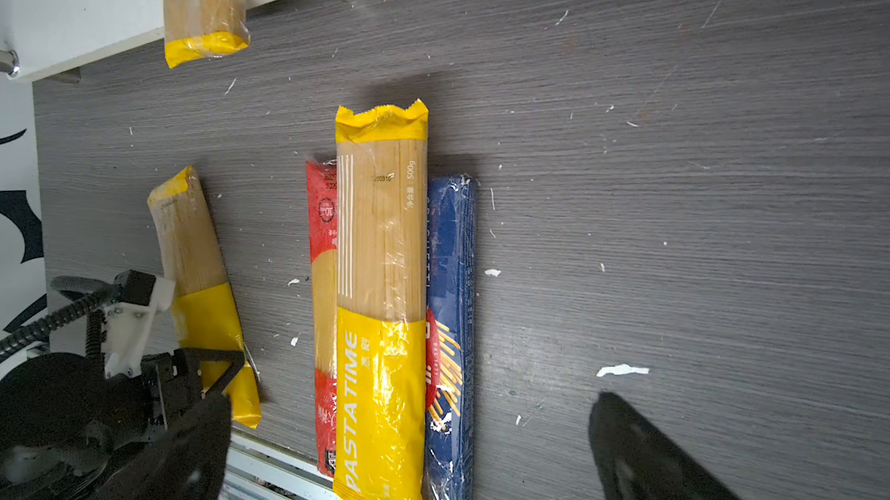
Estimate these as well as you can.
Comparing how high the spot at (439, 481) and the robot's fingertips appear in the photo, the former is lower.
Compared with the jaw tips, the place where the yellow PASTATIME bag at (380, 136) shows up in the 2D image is higher.
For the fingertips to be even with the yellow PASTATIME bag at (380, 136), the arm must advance 22 cm.
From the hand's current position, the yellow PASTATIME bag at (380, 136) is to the left.
